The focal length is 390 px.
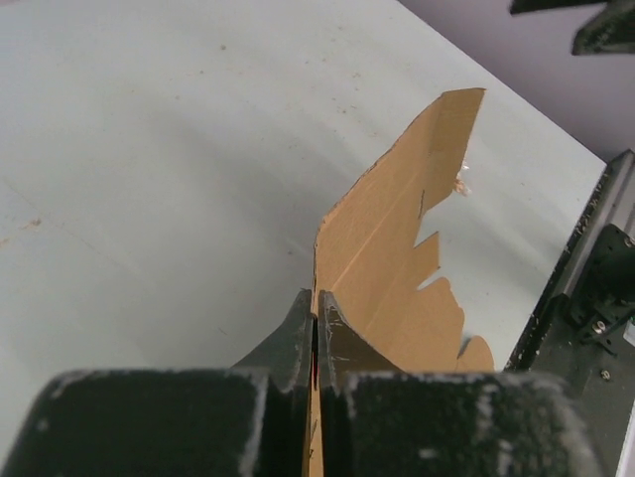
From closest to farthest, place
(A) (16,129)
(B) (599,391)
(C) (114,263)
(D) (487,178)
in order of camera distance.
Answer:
(C) (114,263), (A) (16,129), (B) (599,391), (D) (487,178)

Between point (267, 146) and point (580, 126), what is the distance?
0.588 metres

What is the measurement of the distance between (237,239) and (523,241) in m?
0.367

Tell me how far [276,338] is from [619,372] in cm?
51.2

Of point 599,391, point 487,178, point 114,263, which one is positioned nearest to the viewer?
point 114,263

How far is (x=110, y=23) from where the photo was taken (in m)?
0.486

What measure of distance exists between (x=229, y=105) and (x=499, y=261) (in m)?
0.385

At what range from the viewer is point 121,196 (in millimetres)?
382

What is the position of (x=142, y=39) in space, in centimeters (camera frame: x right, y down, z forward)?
(-22.7, -25.7, 48.8)

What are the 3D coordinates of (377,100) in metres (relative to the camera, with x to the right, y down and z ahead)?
(0.081, -0.202, 0.556)

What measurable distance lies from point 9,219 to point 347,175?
0.344m

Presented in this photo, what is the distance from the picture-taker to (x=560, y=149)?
2.047ft

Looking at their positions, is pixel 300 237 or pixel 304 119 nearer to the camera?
pixel 300 237

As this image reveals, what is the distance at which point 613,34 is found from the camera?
191mm

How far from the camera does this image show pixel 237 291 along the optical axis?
36.9 cm

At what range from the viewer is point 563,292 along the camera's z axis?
478 mm

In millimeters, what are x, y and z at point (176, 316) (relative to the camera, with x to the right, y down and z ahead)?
(-129, 66, 344)

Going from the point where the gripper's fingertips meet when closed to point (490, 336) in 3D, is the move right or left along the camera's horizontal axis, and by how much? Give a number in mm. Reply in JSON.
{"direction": "right", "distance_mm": 189}

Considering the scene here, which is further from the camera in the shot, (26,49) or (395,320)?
(26,49)

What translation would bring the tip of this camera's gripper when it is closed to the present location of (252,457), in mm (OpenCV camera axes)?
(-4, 2, -115)

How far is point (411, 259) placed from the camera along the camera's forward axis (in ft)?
1.429

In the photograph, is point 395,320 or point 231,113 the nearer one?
point 395,320

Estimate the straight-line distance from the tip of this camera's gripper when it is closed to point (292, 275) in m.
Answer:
0.246

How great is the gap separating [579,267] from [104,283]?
0.554 m

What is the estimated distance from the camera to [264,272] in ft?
1.268

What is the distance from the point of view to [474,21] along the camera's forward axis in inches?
27.25

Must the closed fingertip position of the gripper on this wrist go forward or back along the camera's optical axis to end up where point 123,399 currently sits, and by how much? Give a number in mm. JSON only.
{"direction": "back", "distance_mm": 117}
